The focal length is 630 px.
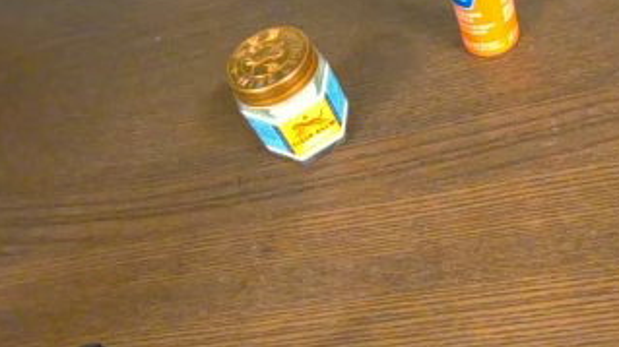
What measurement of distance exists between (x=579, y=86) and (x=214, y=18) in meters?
0.23

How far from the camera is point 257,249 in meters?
0.28

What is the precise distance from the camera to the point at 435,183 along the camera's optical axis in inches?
10.33

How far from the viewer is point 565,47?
0.28 m

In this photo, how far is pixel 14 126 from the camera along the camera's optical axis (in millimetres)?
415

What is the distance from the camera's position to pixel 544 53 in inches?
11.08

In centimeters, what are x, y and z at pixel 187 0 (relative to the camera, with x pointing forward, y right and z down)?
(43.2, -7.8, -11.4)

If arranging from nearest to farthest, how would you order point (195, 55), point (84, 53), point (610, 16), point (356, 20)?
point (610, 16), point (356, 20), point (195, 55), point (84, 53)

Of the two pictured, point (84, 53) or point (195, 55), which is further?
point (84, 53)

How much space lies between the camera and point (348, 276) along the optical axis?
0.831ft

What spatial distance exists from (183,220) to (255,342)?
8.0 centimetres

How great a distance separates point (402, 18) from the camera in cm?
33.6

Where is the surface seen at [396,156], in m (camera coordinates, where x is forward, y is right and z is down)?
(0.280, 0.039, -0.008)

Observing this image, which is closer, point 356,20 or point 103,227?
point 103,227

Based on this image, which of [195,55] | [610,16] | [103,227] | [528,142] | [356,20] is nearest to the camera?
[528,142]

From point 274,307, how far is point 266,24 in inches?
7.38

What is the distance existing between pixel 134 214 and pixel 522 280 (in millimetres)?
191

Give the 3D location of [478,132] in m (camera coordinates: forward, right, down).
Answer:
(0.269, 0.074, -0.018)

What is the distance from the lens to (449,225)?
0.25 m

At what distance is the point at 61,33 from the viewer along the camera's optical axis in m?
0.47

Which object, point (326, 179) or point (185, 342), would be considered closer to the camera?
point (185, 342)

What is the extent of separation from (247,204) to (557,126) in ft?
0.47

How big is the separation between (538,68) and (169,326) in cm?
19.5
